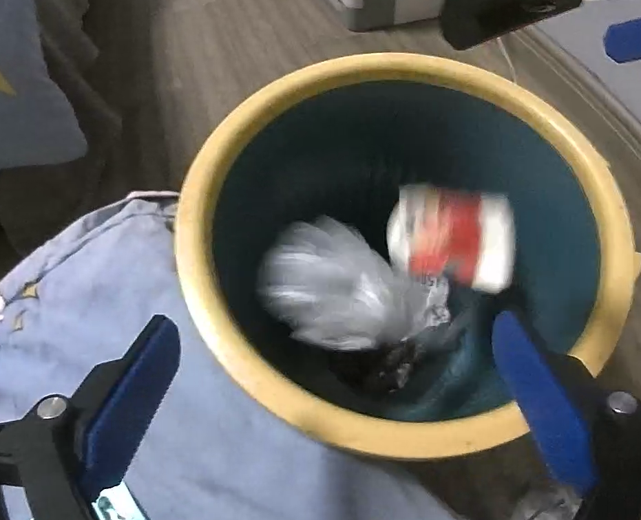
(1) Depth to the spot at pixel 84,45, please. Tell me briefly.
Solution: The distance from the camera to the spot at pixel 84,45 is 541mm.
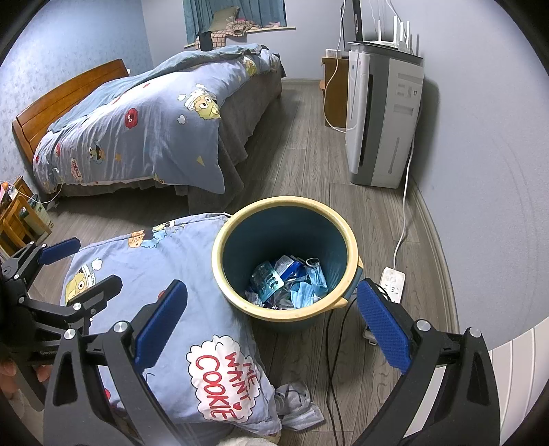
(2) Depth to the spot at pixel 353,370, please. Tell me briefly.
Solution: The distance from the camera to the spot at pixel 353,370 is 402mm.
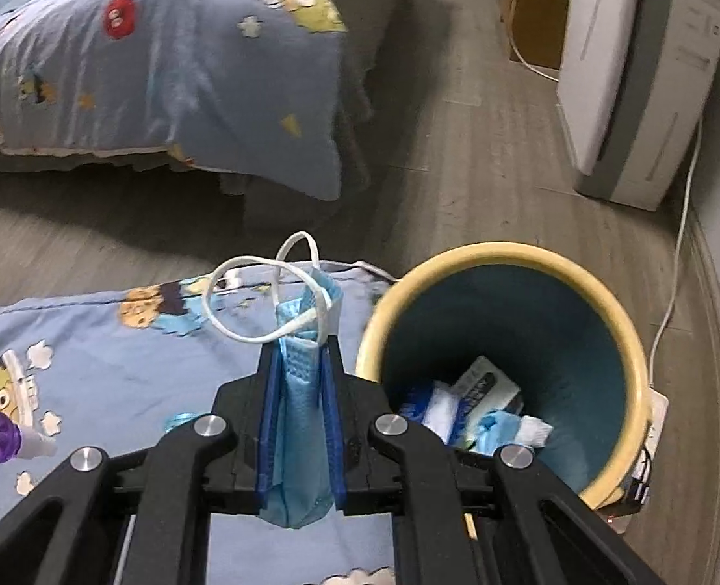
(3) Depth to the spot at pixel 176,413, please. Tell me briefly.
Solution: The distance from the camera to the spot at pixel 176,413 is 318mm.
